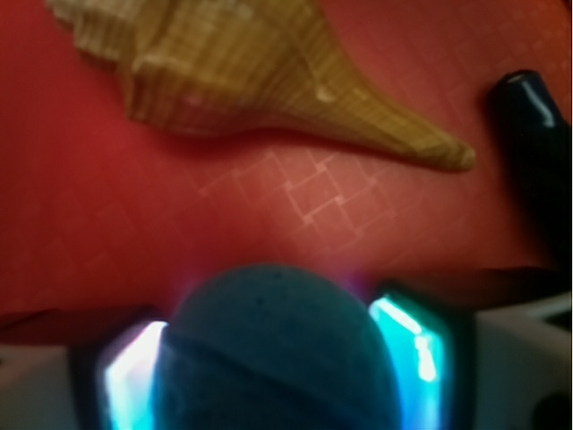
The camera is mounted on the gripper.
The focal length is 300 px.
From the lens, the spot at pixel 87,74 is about 6.7cm away.
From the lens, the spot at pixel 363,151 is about 6.9cm away.
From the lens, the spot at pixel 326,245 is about 7.0cm away.
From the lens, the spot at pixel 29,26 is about 6.7cm away.
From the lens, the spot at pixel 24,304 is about 6.9cm away.
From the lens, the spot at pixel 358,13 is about 6.7cm away.
